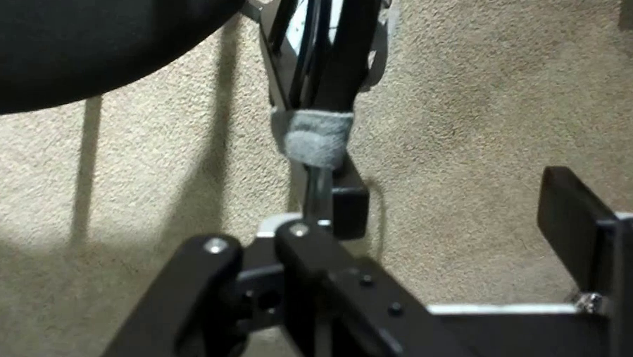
depth at point (199, 205) (centimetres): 125
depth at point (565, 235) (centimetres): 14
depth at point (528, 257) (centimetres): 131
depth at point (100, 233) (centimetres): 129
depth at point (99, 39) (centimetres): 61
